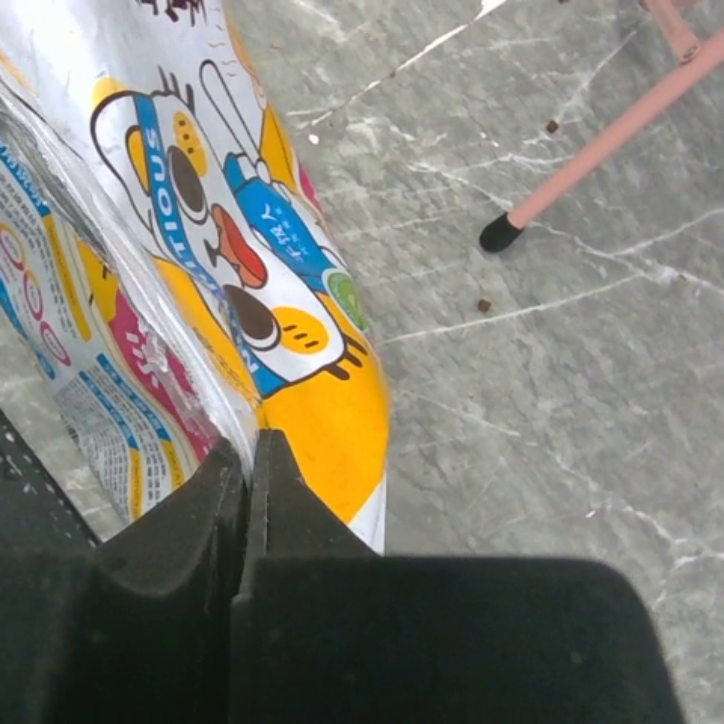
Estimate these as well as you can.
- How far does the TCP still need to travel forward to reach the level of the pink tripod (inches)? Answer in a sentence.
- Only counting the approach direction, the pink tripod is forward of the fingertip plane by 9.7 inches.
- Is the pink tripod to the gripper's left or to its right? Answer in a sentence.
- In the photo, the pink tripod is found to the right of the gripper.
